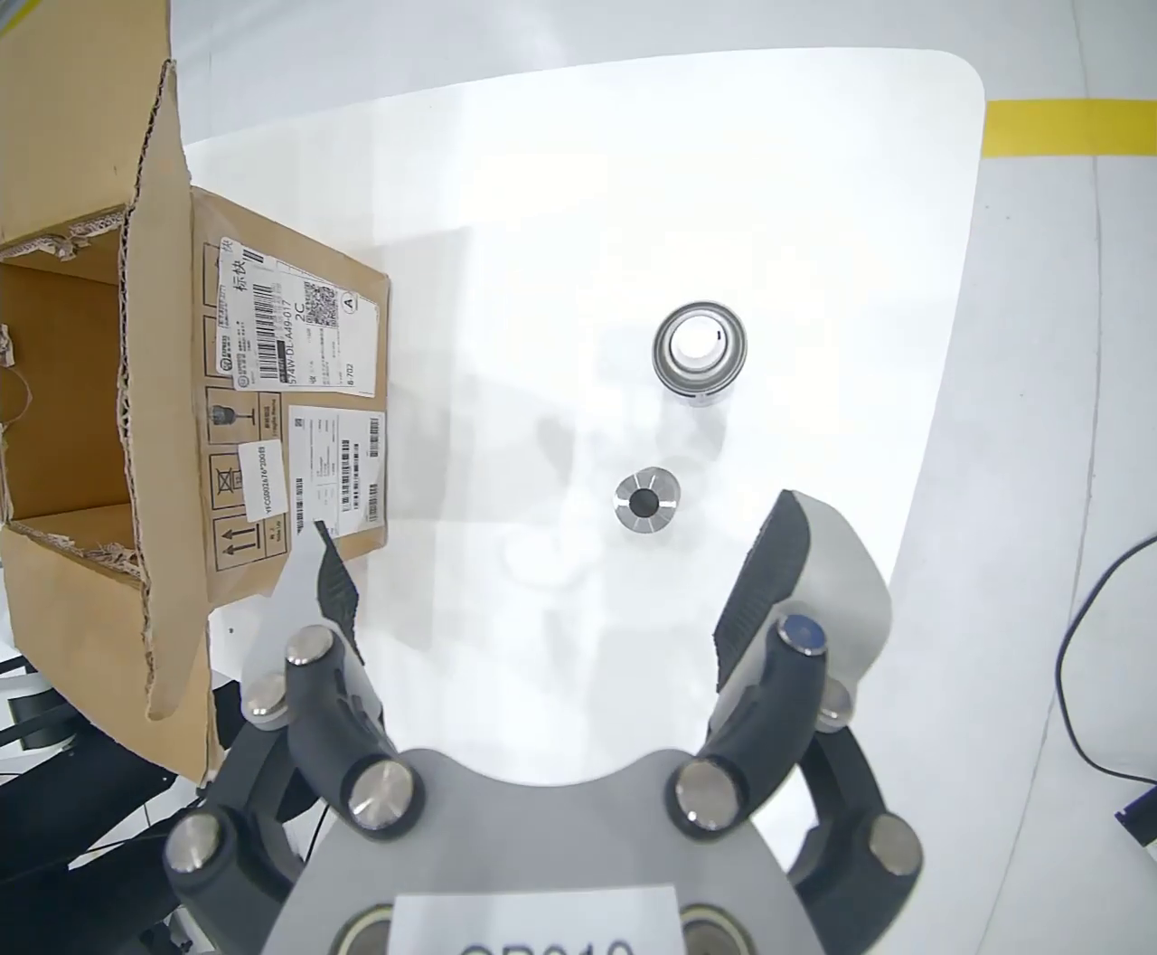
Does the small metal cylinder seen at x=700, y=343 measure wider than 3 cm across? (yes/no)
yes
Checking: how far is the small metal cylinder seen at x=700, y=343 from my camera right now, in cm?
19.1
